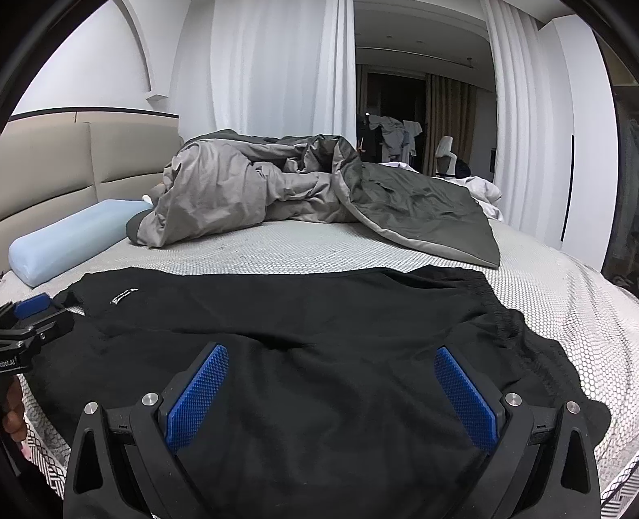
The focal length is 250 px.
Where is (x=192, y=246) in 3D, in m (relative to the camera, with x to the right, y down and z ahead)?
(-0.362, -0.041, 0.645)

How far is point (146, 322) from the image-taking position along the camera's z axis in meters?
0.299

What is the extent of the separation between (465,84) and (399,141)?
5.001 ft

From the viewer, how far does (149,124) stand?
3.944ft

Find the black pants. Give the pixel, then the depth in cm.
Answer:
[304,322], 30.4 cm

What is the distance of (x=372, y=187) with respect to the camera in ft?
2.759

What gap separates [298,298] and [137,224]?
2.218ft

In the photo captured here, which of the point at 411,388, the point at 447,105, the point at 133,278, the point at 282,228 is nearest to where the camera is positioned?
the point at 411,388

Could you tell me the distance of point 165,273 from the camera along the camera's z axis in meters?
0.468

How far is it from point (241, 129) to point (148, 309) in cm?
166.2

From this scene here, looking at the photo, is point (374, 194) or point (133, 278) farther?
point (374, 194)

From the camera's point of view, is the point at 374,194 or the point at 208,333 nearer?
the point at 208,333

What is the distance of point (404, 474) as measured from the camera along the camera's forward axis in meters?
0.106

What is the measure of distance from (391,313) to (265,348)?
165 mm

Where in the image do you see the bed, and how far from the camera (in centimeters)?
[543, 289], 34.9 centimeters

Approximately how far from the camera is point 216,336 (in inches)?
9.32

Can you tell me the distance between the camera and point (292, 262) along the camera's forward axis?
1.729 feet

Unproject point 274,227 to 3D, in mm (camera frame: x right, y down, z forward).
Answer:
(-148, -106, 802)

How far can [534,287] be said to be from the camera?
36.3cm
